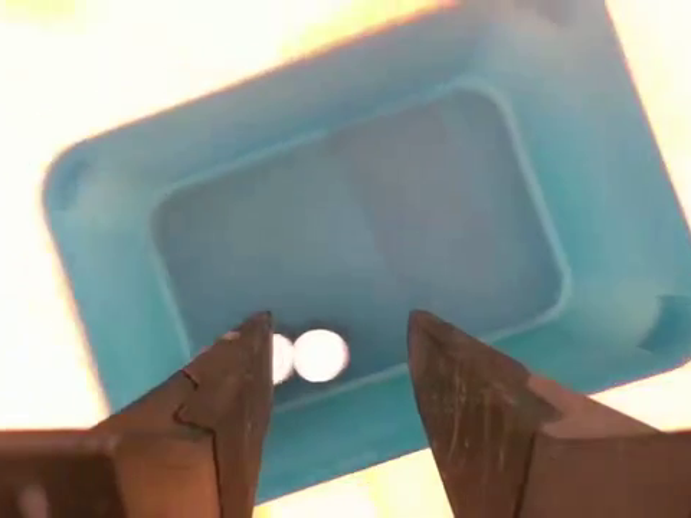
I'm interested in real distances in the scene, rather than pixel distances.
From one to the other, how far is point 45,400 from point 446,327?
200 millimetres

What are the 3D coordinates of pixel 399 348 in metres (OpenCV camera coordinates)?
(0.023, 0.039, 0.207)

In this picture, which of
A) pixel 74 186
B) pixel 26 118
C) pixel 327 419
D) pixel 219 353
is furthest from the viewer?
pixel 26 118

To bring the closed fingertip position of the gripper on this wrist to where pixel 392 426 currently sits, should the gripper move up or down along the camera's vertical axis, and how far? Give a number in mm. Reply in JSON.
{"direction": "down", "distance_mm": 39}

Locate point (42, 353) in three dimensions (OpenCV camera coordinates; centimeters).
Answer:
(-14.1, 4.4, 20.4)

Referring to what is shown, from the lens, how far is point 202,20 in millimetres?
208

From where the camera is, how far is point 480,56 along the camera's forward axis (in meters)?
0.20

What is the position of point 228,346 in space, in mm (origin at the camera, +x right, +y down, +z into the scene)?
(-21, 16, 83)

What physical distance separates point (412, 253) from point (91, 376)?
156mm

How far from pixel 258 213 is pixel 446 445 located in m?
0.14

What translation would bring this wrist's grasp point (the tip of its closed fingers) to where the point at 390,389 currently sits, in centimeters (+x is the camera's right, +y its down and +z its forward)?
(1.8, 3.6, 8.7)

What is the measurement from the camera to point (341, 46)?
0.14m

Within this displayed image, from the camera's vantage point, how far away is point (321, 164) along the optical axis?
0.676 ft

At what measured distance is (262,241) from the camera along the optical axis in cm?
20.5

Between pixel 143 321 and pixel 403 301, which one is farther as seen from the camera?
pixel 403 301

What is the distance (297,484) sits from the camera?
0.15m

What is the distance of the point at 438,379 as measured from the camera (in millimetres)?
88

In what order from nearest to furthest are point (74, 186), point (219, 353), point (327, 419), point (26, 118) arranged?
point (219, 353) < point (74, 186) < point (327, 419) < point (26, 118)

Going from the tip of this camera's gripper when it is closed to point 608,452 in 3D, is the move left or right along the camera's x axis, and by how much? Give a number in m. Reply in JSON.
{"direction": "right", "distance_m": 0.025}

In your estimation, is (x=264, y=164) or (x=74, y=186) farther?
(x=264, y=164)

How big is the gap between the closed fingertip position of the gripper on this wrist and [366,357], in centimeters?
10.0

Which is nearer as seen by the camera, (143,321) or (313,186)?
(143,321)

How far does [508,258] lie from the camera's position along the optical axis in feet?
0.68

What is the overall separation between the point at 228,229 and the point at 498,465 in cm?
16.2

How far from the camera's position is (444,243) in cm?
20.7

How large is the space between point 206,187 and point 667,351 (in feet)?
0.59
